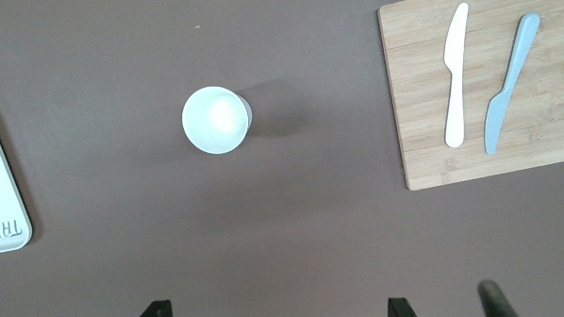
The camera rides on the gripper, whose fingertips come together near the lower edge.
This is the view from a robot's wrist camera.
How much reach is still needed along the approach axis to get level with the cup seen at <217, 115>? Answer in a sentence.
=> Along the tool axis, the cup seen at <217, 115> sits beyond the tool tip by 32.1 centimetres.
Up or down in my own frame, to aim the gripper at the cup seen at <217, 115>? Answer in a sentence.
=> In the gripper's frame, pointing straight at the cup seen at <217, 115> requires the gripper to move up.
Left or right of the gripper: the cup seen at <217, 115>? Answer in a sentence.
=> To grasp the cup seen at <217, 115>, the jaws have to slide left.
